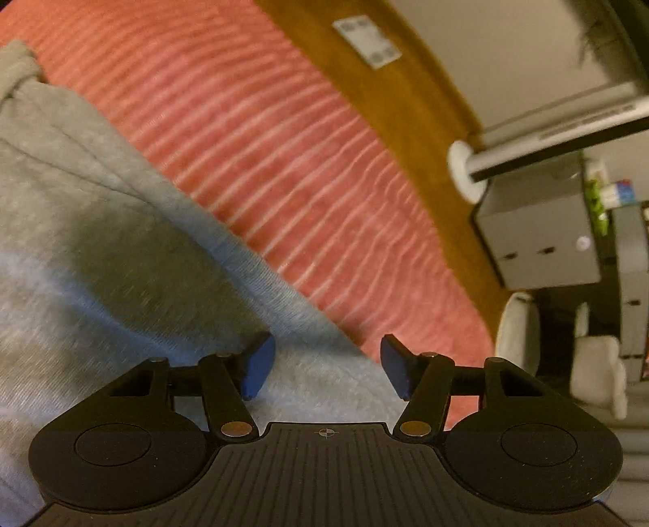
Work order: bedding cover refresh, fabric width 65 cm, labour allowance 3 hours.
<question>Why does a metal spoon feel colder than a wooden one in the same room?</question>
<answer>Metal conducts heat away from your hand faster than wood does.</answer>
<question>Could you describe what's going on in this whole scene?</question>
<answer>A black gripper is held over a grey piece of fabric lying on a pink striped cover. Behind it, the tilted and blurry room shows a wooden floor, a pale wall and some grey and white furniture.</answer>
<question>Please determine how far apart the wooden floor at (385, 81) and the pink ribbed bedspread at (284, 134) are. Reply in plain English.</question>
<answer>The wooden floor at (385, 81) and the pink ribbed bedspread at (284, 134) are 46 inches apart.</answer>
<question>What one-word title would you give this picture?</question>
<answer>Laundry</answer>
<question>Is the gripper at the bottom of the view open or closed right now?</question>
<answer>The gripper is open, with a clear gap between its two fingers.</answer>
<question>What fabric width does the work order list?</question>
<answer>65 cm</answer>
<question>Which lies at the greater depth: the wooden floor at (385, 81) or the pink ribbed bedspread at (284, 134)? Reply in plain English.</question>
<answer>As for the wooden floor at (385, 81) and the pink ribbed bedspread at (284, 134), the farther away is the wooden floor.</answer>
